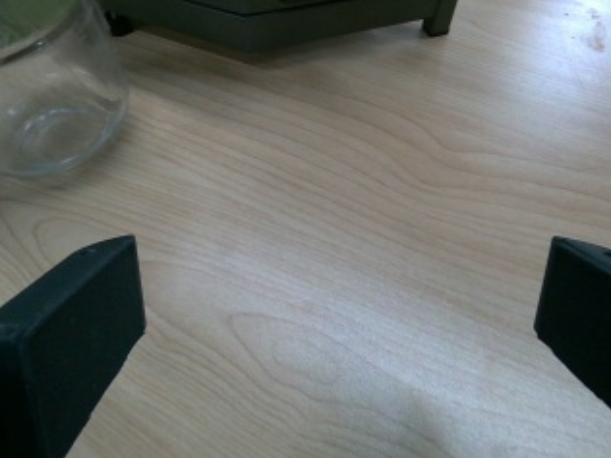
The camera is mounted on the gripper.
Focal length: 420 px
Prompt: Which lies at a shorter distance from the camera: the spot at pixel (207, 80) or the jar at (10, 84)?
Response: The jar at (10, 84).

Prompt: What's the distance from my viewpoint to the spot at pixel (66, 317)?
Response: 6.4 centimeters.

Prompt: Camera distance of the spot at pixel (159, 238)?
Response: 17.5 centimeters.

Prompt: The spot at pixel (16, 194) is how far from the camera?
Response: 19.0 centimeters.

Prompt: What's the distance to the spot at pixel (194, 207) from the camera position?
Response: 18.3 centimeters.

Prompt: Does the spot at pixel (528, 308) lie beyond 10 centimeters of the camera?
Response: Yes.

